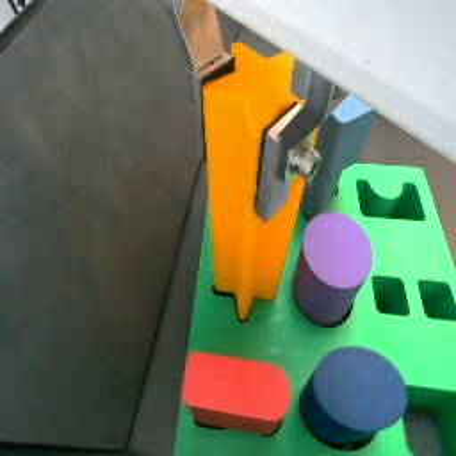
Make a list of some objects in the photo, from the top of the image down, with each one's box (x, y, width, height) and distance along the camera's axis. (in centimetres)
blue-gray block: [301, 94, 73, 125]; 20.5 cm
green board with holes: [175, 166, 281, 290]; 23.7 cm
purple cylinder: [292, 212, 80, 114]; 19.9 cm
dark blue cylinder: [299, 347, 109, 100]; 16.0 cm
red block: [182, 353, 108, 82]; 16.3 cm

